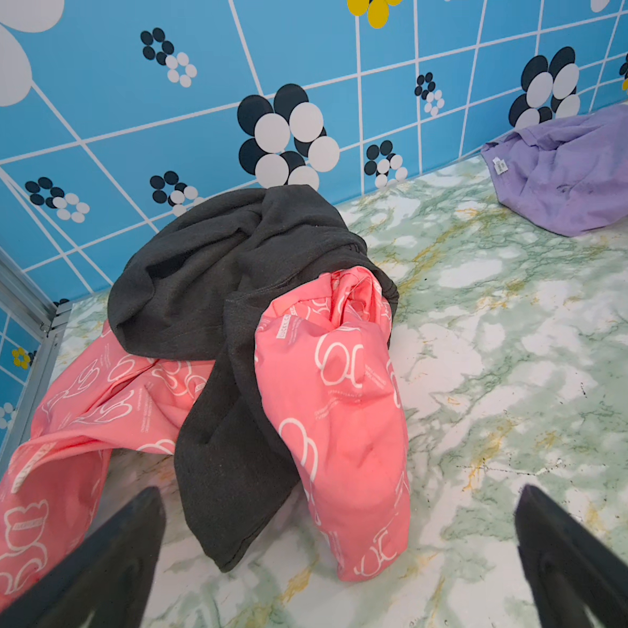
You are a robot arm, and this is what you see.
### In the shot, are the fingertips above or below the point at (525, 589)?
Above

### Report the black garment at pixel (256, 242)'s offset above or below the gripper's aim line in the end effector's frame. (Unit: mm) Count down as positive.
30

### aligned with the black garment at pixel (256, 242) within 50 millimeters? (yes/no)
No

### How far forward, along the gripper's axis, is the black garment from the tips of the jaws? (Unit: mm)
298

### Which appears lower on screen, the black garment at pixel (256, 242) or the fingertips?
The fingertips

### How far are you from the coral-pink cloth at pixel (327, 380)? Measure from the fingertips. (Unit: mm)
109

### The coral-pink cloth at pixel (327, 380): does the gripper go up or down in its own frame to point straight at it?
down

